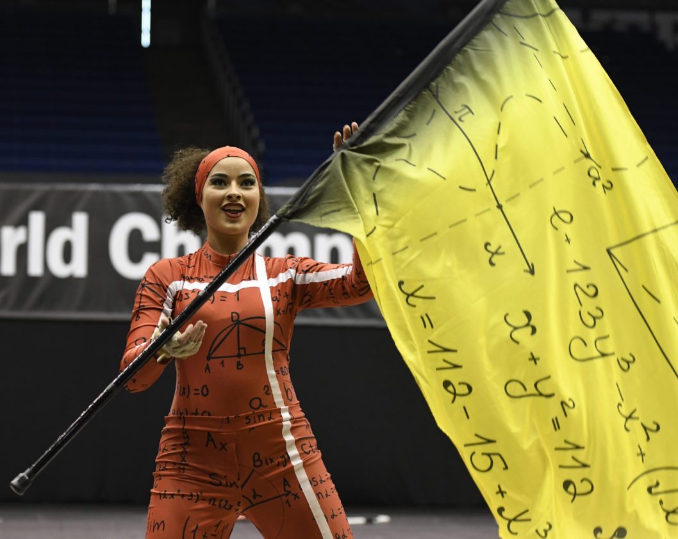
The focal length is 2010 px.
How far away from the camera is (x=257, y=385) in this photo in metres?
5.65

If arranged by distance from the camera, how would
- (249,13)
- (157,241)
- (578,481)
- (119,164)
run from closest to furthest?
(578,481)
(157,241)
(119,164)
(249,13)

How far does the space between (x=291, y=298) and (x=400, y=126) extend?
751 mm

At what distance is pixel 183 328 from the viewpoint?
573 cm

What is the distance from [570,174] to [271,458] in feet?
3.75

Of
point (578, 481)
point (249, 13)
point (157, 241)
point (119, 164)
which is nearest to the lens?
point (578, 481)

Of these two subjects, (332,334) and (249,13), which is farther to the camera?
(249,13)

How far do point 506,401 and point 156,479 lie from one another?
1.15 m

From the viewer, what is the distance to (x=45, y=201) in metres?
14.7

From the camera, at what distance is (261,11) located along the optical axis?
102 ft

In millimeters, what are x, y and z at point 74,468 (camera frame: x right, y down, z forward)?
(-2015, 1518, 15266)

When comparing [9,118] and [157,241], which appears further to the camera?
[9,118]

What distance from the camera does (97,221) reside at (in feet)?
48.1

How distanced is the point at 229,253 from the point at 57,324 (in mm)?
9442

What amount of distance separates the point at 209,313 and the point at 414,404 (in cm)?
978

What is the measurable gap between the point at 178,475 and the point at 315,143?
19294 mm

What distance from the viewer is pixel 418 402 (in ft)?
50.5

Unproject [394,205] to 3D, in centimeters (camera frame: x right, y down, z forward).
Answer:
(15, -17, 537)

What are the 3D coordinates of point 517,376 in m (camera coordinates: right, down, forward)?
(0.45, 0.27, 5.06)

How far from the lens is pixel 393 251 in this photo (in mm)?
5312

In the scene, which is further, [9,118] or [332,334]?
[9,118]

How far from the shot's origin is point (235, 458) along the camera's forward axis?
218 inches

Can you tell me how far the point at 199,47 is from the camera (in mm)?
31562
